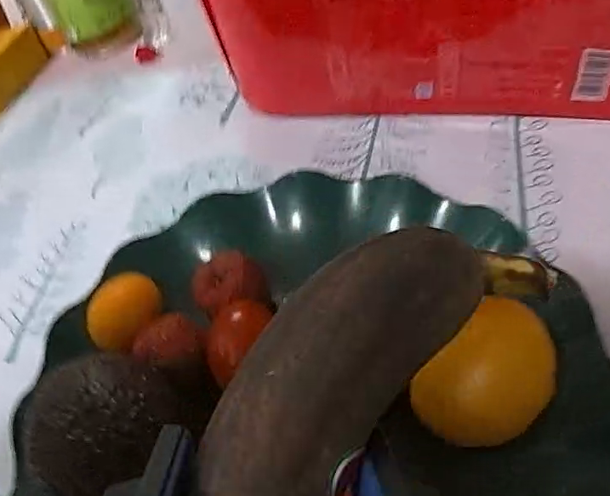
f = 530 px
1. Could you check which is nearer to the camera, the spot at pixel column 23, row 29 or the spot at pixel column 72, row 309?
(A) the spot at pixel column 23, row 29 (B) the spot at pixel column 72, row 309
(B)
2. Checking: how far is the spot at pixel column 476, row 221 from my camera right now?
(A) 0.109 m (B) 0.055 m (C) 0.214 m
(C)
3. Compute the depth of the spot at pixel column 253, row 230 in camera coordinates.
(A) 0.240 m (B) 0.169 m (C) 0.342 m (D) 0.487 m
(A)
